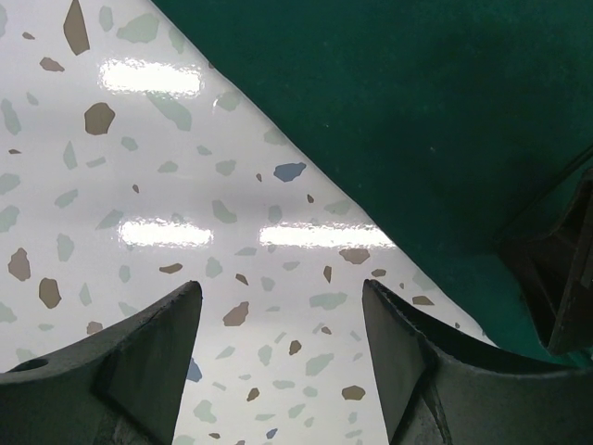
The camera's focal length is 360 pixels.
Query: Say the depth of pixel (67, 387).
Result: 6.1 cm.
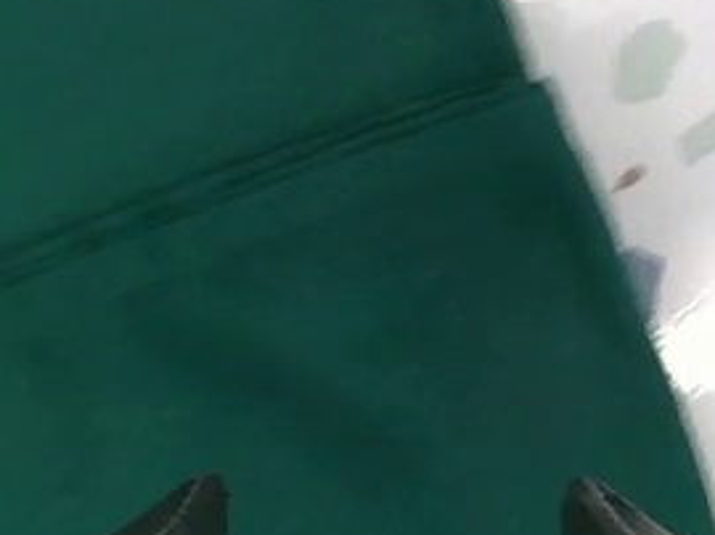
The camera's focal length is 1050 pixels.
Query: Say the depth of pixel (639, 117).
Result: 18.4 cm.
